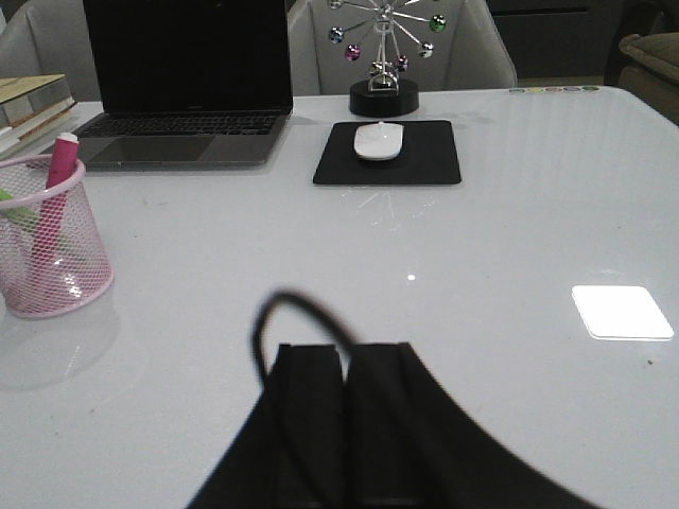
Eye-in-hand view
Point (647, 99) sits 1415 millimetres from the camera.
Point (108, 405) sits 325 millimetres from the camera.
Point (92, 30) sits 782 millimetres from the camera.
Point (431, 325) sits 371 millimetres from the camera.
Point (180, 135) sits 715 millimetres from the camera.
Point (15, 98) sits 706 millimetres from the camera.
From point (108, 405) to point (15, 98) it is 563 millimetres.
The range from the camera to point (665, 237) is 452 millimetres.
